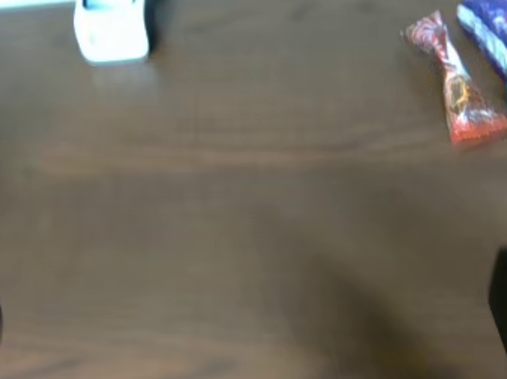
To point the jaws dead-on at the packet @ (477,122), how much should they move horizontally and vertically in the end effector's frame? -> 22.7 cm right and 11.7 cm down
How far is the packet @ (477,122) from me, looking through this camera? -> 45.1 cm
